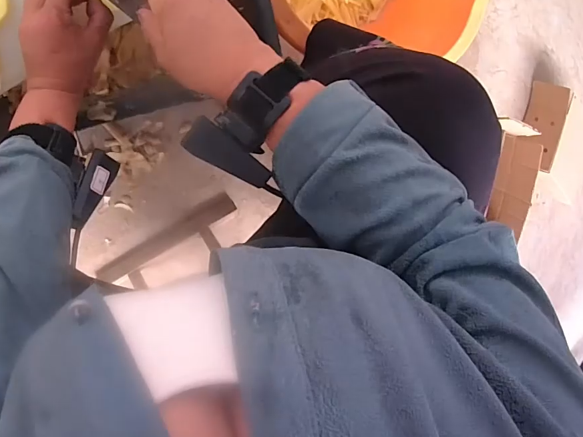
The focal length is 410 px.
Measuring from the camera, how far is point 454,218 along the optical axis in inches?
10.48

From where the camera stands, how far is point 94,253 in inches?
26.83

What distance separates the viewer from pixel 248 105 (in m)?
0.270

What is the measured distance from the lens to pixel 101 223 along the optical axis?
668 millimetres

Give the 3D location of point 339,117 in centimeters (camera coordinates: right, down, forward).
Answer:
(3.5, -6.8, 27.2)

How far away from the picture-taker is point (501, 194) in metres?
0.866

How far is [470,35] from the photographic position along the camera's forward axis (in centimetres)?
65.0

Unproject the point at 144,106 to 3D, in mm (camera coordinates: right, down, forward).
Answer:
(-153, -121, 408)

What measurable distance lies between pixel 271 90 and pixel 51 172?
17.1 cm

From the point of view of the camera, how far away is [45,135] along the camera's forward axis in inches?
10.86

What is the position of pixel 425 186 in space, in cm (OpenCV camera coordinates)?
(9.5, -2.2, 27.5)

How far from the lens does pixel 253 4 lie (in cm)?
41.1

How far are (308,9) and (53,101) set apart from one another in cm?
53.8

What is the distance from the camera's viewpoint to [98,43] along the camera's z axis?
313mm

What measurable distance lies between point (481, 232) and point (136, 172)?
580 millimetres
